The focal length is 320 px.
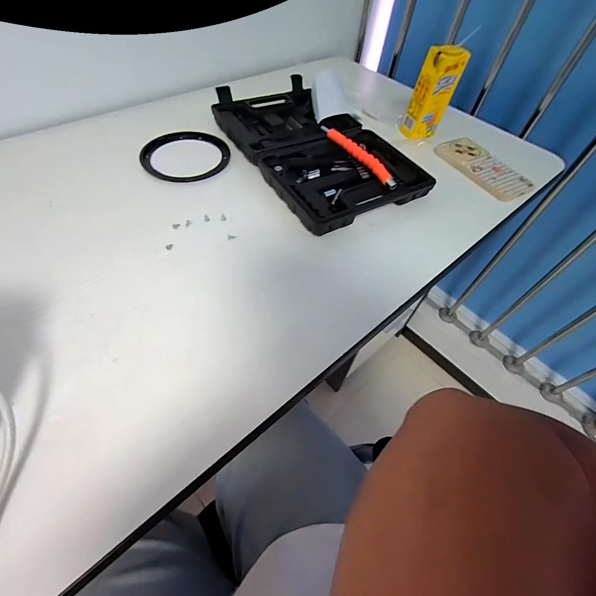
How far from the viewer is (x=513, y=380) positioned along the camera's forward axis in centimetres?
104.3

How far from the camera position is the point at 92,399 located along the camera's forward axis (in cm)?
28.1

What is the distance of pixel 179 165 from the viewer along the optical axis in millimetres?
486

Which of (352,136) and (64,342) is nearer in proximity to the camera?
(64,342)

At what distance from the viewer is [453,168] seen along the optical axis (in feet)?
1.779

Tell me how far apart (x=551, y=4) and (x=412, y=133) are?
13.90 inches

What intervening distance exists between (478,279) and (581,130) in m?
0.467

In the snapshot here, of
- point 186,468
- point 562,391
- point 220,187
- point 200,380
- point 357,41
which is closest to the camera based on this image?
point 186,468

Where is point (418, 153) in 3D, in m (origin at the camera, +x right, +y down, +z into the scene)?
(0.223, -0.268, 0.587)

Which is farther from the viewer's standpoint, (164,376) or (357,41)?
(357,41)

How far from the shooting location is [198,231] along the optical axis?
40.4 cm

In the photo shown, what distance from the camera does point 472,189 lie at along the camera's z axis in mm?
532

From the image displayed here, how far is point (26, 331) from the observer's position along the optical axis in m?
0.311

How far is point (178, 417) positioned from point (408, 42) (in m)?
0.966

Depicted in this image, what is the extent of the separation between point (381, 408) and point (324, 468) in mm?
667

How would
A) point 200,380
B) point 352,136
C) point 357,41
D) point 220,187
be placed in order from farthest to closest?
1. point 357,41
2. point 352,136
3. point 220,187
4. point 200,380

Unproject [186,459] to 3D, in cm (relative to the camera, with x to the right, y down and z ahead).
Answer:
(-10.6, 15.4, 30.2)

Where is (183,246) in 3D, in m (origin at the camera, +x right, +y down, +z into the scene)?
(-0.139, -0.063, 0.387)

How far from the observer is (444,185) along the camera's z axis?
56.9 cm

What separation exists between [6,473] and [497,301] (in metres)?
1.175

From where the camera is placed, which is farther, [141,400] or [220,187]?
[220,187]

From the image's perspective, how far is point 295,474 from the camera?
45.2 centimetres

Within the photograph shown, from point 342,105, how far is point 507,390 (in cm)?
102.1
